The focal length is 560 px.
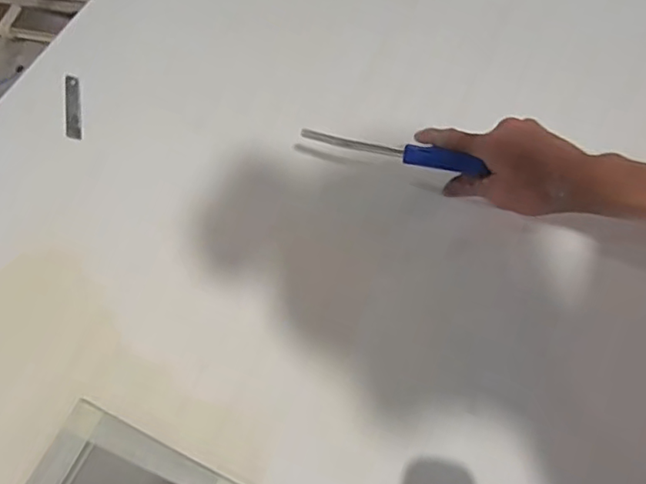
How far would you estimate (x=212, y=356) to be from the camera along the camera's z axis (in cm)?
53.2

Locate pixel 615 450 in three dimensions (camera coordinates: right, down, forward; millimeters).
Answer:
(250, 178, 479)

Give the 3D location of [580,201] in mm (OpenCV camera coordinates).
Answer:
(202, -32, 441)

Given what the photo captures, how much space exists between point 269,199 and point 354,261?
11.2 centimetres

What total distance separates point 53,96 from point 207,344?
395mm

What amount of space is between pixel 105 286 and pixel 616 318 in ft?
1.669

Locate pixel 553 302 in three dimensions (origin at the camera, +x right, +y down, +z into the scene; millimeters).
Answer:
(225, 59, 547)

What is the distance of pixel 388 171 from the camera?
1.946ft

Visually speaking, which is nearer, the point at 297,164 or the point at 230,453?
the point at 230,453

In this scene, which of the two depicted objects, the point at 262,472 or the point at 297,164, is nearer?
the point at 262,472

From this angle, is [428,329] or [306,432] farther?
[428,329]

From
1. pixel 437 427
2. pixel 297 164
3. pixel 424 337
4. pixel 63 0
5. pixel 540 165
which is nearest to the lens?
pixel 540 165

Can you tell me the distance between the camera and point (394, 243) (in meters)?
0.575

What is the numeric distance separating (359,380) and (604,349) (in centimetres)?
23.3

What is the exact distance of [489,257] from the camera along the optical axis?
563 millimetres

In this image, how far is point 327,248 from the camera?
57.9 cm

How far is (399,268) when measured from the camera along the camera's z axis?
0.566 metres

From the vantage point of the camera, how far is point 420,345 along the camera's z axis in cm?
54.2

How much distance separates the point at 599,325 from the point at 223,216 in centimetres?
38.6

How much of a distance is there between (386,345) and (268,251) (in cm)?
15.3

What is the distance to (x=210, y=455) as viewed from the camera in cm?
48.5

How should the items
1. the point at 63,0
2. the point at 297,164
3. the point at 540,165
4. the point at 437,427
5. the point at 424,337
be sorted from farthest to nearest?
the point at 63,0
the point at 297,164
the point at 424,337
the point at 437,427
the point at 540,165

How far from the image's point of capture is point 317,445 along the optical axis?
1.614 ft
